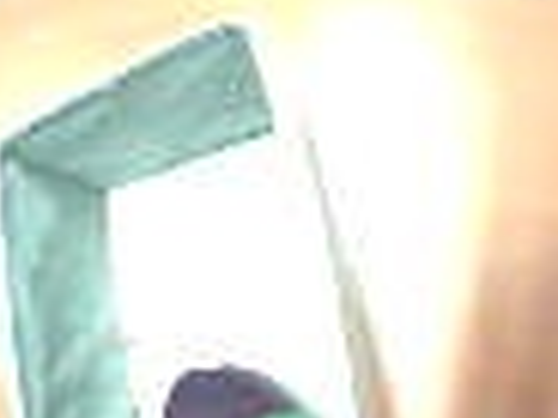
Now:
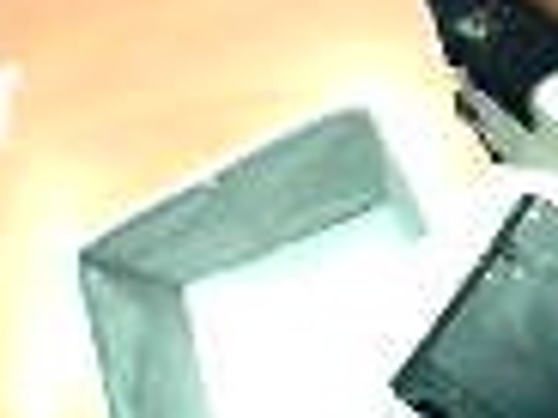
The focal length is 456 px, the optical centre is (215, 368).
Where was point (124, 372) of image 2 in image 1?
[28, 257]
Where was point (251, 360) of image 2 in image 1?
[161, 262]
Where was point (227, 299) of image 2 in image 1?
[146, 205]
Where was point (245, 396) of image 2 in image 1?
[152, 296]
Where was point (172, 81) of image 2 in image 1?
[128, 1]
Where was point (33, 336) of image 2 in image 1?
out of view
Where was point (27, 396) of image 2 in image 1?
out of view
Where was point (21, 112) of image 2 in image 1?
out of view
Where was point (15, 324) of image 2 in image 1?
out of view
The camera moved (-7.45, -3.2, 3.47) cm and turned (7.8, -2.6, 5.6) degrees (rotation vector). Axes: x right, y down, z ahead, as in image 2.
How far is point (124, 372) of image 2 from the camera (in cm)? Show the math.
Same point in image 1: (28, 257)
Lens distortion: too large to triangulate
Depth by eye ~ 33.7 cm
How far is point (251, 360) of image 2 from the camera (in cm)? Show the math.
Same point in image 1: (161, 262)
Lens distortion: small
Corrected for the turn = (161, 262) rotated by (-7.8, 2.6, -5.6) degrees = (176, 331)
Disparity in x = 176 - 251 = -75 px
Pixels from centre = 176 - 215 = -39 px
Depth = (focal length * move right - pixels from centre * move ahead) / disparity = (456 * (-7.45) - (-39) * 3.47) / (-75) = (-3397.2 - (-135.33)) / (-75) = -3261.87 / (-75) = 43.5 cm
